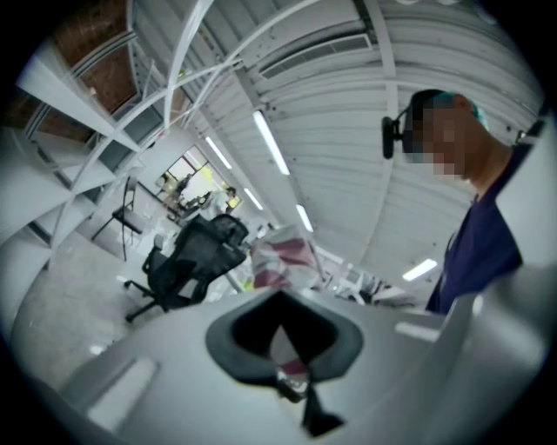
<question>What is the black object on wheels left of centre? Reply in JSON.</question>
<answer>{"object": "office chair"}</answer>
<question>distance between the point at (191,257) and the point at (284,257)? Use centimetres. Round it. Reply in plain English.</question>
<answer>~80cm</answer>
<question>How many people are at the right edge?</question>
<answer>Just one</answer>
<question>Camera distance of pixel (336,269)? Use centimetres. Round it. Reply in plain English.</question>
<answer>That's 396cm.</answer>
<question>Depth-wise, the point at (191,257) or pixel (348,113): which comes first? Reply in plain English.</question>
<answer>The nearer one is the point at (191,257).</answer>
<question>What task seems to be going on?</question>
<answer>A person wearing a head-mounted device seems to be handling the gripper, perhaps to record a demonstration, though the exact task isn't clear.</answer>
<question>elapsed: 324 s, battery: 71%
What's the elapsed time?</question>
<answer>324 seconds</answer>
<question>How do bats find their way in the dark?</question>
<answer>Many bats use echolocation, making calls and listening for the echoes.</answer>
